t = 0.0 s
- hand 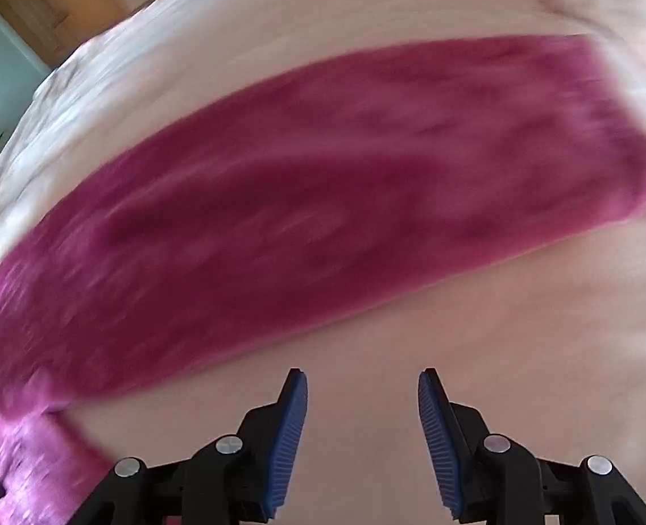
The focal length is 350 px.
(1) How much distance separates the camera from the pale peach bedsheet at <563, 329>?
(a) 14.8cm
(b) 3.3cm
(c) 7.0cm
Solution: (a)
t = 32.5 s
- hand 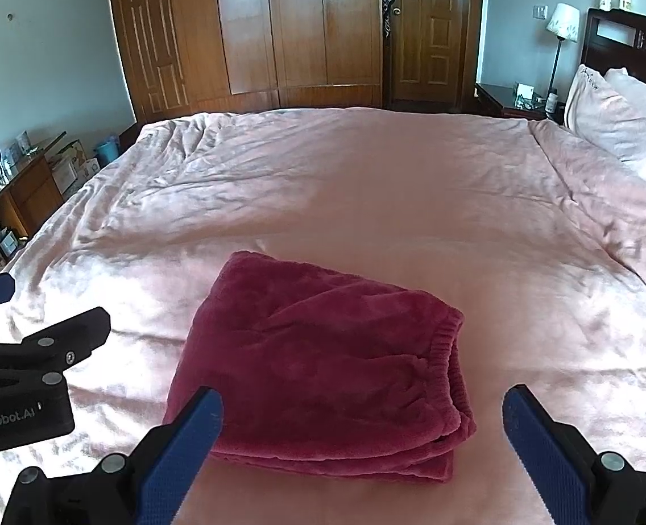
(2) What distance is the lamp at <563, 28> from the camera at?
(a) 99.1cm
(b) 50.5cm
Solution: (a)
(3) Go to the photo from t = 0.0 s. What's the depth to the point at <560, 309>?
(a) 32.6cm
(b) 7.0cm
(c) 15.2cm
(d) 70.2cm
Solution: (c)
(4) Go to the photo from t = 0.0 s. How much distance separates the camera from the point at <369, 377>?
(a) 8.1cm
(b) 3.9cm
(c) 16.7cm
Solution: (c)
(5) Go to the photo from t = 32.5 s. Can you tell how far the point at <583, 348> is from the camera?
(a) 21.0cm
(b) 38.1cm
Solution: (b)
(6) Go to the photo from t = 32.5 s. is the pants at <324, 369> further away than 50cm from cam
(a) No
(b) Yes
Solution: (a)
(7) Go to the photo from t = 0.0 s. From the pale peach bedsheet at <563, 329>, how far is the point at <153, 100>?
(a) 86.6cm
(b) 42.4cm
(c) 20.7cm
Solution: (b)
